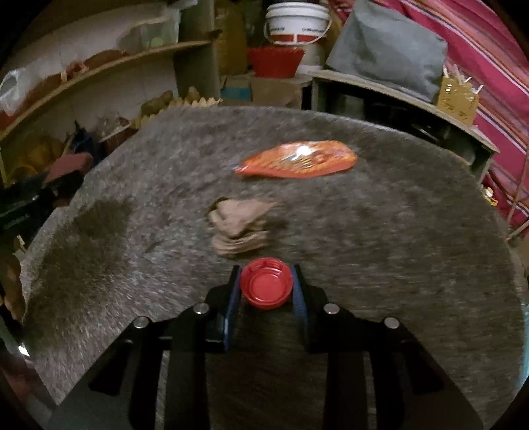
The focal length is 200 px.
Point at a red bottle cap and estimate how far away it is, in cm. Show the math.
Location: (266, 288)
Opposite edges: (264, 257), (269, 310)
Size in the image = sqrt((269 - 264)**2 + (310 - 257)**2) = 53 px
True size ~ 3.0 cm
Depth = focal length * true size / size in the image = 200 * 3.0 / 53 = 11.3 cm
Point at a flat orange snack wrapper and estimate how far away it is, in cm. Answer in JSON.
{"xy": [298, 159], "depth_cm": 23.7}
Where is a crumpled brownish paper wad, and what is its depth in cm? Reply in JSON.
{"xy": [240, 225], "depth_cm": 13.8}
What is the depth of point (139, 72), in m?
0.555
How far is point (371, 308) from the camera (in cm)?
12.1
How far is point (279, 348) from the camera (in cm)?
10.8
